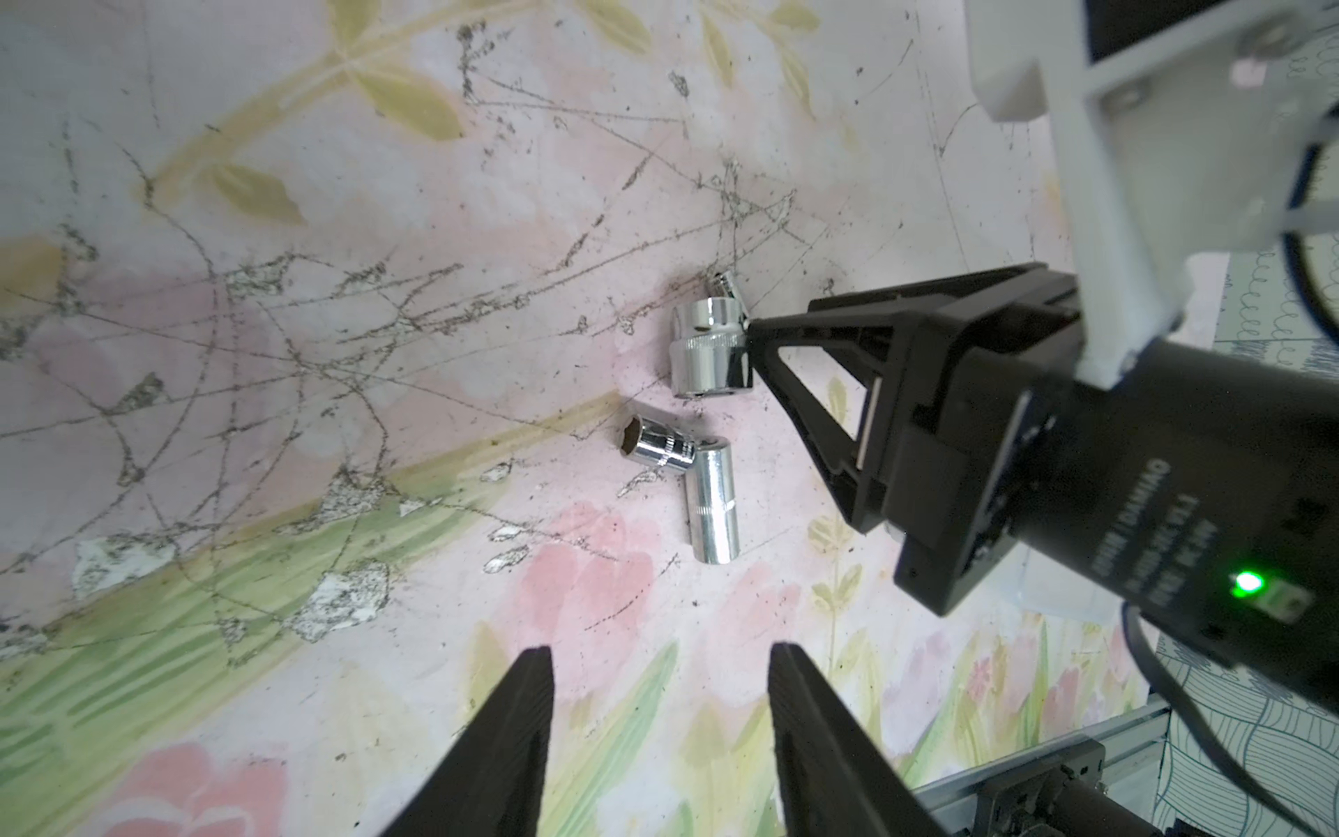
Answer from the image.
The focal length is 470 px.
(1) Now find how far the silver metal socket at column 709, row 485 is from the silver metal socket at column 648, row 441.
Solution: Around 3.2 centimeters.
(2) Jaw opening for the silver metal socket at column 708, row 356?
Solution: Around 2.9 centimeters.
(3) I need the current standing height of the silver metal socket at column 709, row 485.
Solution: Around 1.8 centimeters.
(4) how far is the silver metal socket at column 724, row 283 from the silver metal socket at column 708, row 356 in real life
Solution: Around 4.0 centimeters.
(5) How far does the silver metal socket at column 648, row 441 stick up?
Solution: Around 1.6 centimeters.
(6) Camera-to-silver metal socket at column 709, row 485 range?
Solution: Around 18.6 centimeters.
